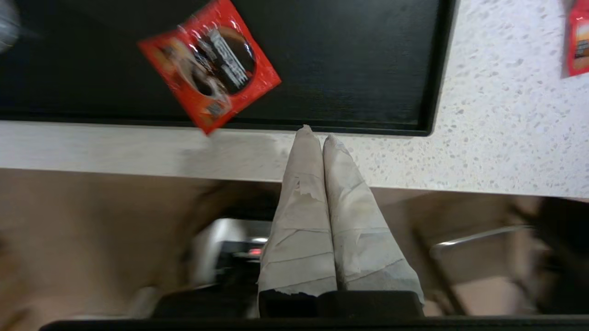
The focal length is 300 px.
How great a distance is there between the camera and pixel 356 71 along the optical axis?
0.650ft

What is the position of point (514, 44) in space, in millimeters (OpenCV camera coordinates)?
(140, -79, 191)

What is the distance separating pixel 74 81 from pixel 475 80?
0.277 meters

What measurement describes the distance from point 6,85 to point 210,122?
150 millimetres

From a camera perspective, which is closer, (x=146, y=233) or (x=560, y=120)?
(x=560, y=120)

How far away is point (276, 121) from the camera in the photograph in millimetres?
213

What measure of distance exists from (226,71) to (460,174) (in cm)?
18.7

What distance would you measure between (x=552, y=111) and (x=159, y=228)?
1.329 m

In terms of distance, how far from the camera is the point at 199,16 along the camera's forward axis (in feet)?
0.609

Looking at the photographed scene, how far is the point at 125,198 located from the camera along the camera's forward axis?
1.189 meters

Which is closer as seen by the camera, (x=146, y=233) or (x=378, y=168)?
(x=378, y=168)

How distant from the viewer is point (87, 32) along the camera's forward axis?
195mm

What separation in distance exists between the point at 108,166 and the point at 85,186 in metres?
1.155

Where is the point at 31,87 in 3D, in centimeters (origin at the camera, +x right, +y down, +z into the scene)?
(-19.0, -5.7, 20.9)

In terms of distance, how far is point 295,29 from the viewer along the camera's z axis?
19.0cm

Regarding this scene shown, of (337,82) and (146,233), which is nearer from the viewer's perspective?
(337,82)

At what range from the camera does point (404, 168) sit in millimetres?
226

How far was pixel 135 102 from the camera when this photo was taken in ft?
0.694

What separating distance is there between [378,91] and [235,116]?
10.1 centimetres

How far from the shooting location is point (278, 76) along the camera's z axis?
201 millimetres

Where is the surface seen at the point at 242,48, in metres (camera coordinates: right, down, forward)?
(-0.036, -0.077, 0.193)
